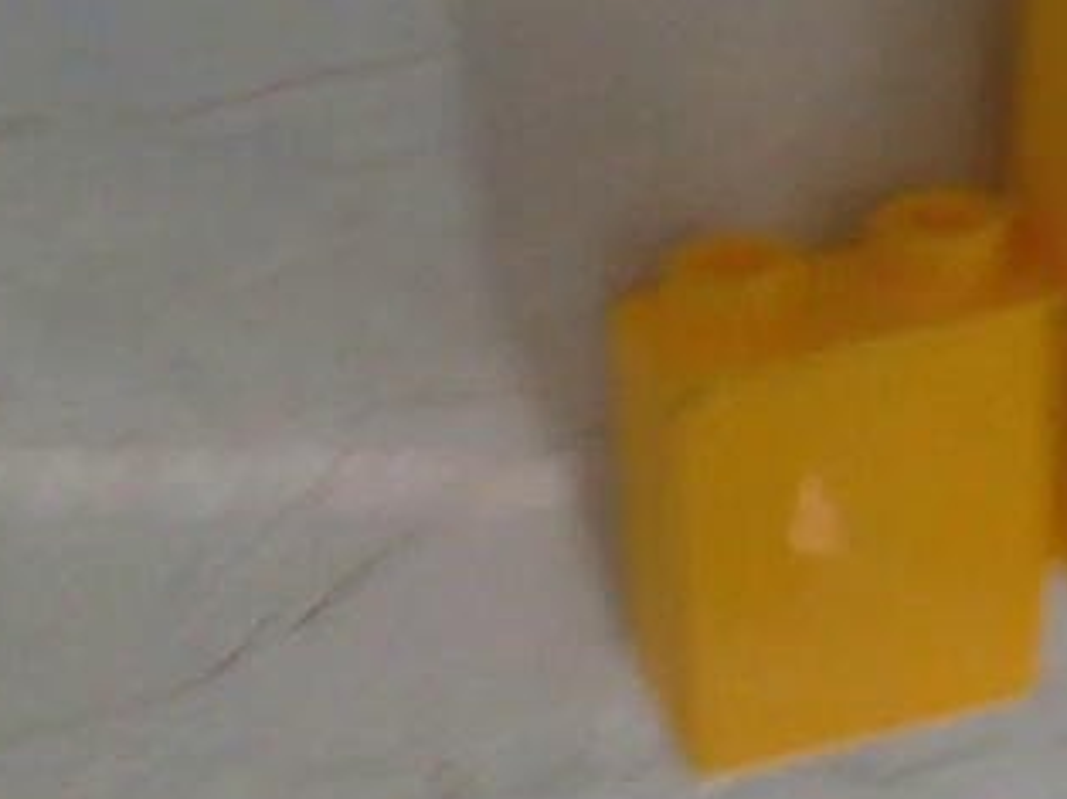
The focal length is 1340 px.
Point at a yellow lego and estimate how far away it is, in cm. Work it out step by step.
Pixel: (830, 416)
Opposite edges: (628, 526), (1050, 436)
Size in pixels = √((1050 − 628)² + (526 − 436)²) = 431 px
Physical size ≈ 3.2 cm
Depth = focal length × physical size / size in pixels = 1340 × 3.2 / 431 = 9.9 cm
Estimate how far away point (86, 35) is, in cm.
8.5
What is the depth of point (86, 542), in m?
0.103
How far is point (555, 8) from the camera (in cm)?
9.0
